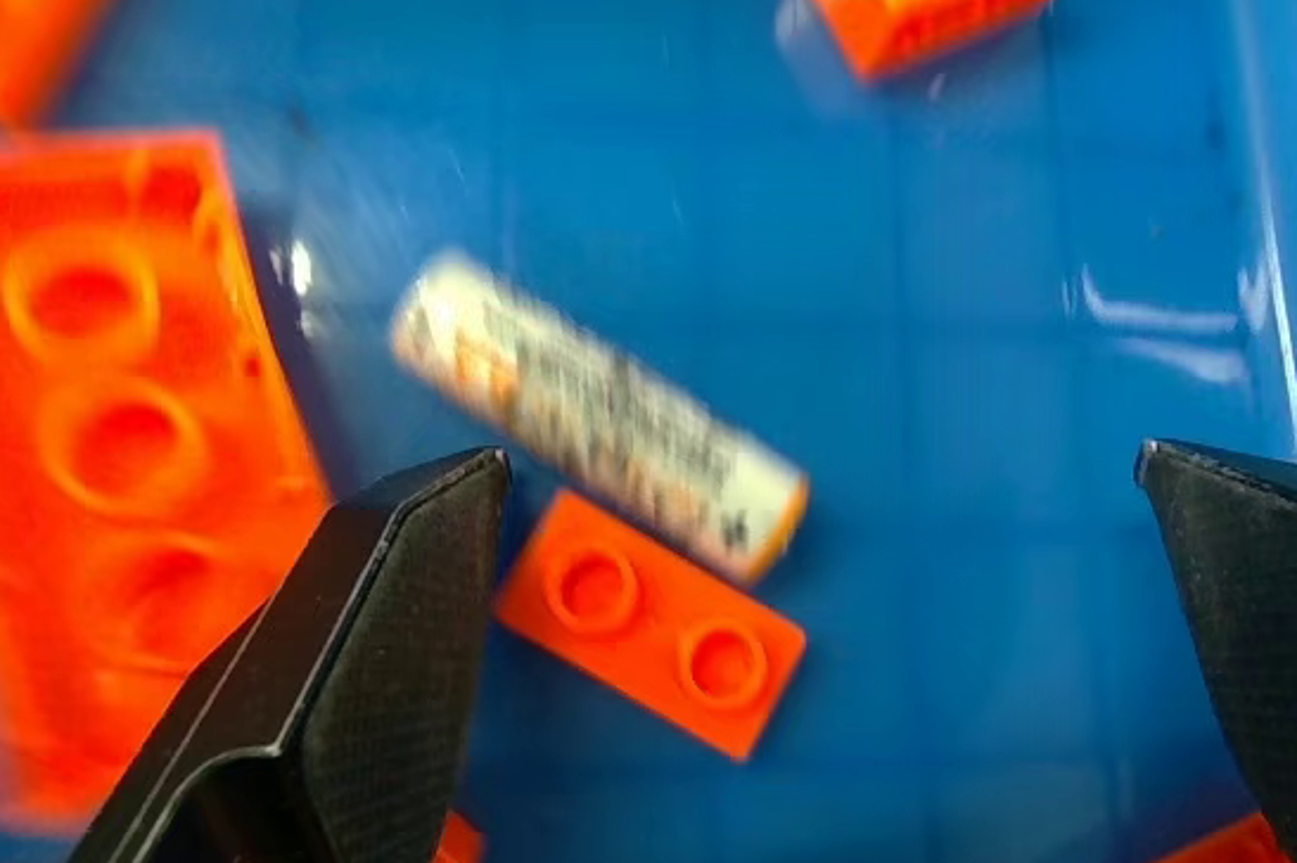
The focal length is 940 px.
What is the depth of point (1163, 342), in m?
0.134
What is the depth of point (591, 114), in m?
0.125
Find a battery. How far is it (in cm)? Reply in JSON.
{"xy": [537, 378], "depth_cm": 11.0}
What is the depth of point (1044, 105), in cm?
13.8
